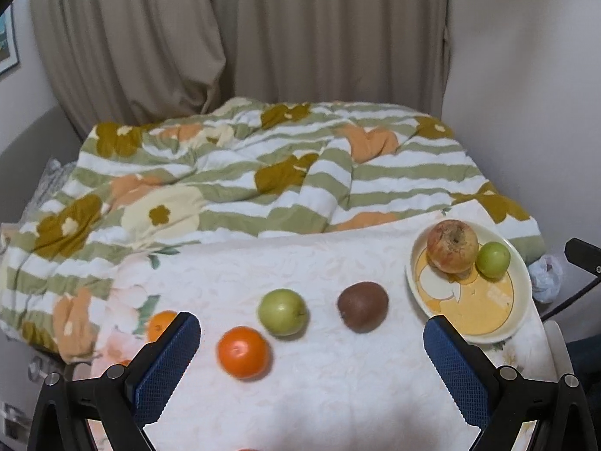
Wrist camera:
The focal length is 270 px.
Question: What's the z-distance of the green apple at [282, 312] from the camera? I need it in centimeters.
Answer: Approximately 27.4 centimeters.

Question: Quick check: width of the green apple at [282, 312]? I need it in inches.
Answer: I'd say 2.1 inches.

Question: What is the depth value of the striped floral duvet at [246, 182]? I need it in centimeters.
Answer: 74.7 centimeters or so.

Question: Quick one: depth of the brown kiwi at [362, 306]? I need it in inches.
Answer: The camera is 11.2 inches from the brown kiwi at [362, 306].

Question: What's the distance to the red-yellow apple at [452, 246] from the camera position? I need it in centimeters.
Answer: Around 30.2 centimeters.

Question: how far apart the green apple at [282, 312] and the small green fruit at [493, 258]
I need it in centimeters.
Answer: My estimate is 28.7 centimeters.

